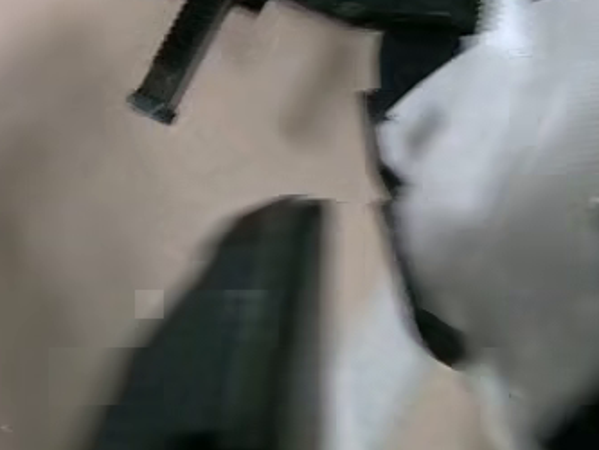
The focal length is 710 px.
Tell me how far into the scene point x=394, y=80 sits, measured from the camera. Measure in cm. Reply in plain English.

Along the camera's viewing axis, point x=394, y=80 is 16.5 cm out.

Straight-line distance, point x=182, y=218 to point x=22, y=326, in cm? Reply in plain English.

The distance from point x=182, y=218 to point x=22, y=326 is 6.9 cm.

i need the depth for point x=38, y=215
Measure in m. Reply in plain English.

Along the camera's viewing axis, point x=38, y=215 is 0.274 m out.

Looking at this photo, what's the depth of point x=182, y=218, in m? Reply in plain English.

The range from the camera to point x=182, y=218 is 0.240 m.

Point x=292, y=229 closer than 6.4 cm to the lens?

no

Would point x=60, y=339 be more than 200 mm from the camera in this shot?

yes

